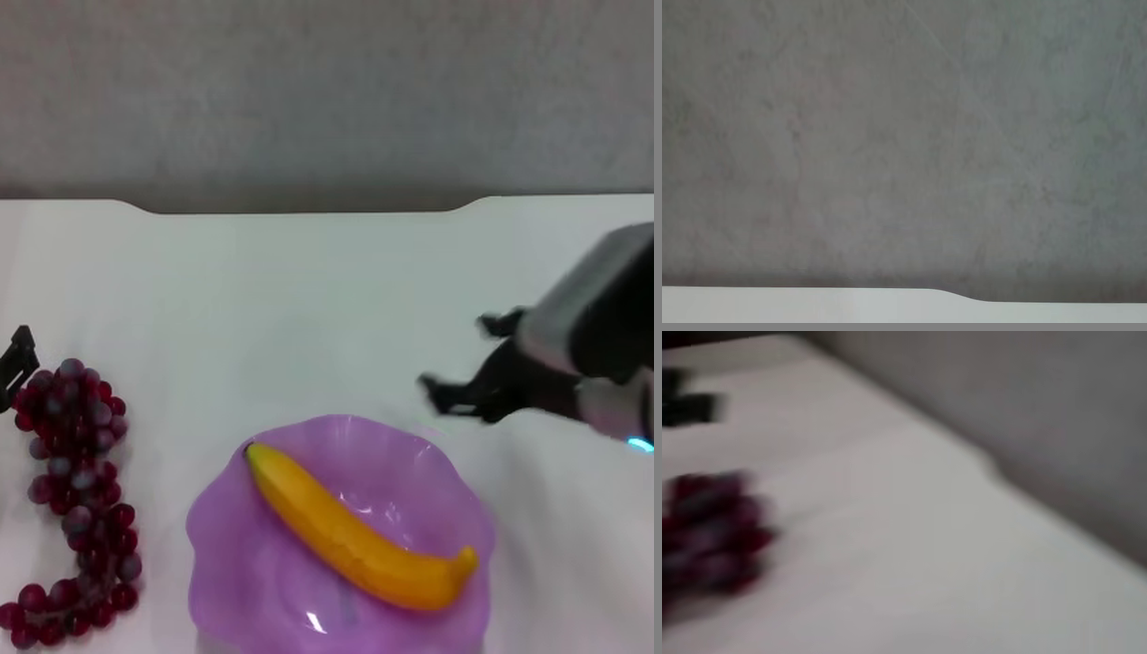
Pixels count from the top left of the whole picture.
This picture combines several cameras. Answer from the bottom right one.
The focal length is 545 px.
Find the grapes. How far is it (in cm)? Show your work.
Pixel: (712, 535)
Edges: (718, 473), (718, 592)
Size in pixels = 592 − 473 = 119 px
True size ≈ 8.5 cm
Distance = focal length × true size / size in pixels = 545 × 8.5 / 119 = 38.9 cm
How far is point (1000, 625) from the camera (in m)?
0.408
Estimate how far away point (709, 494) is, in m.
0.384
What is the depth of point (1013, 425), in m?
0.569
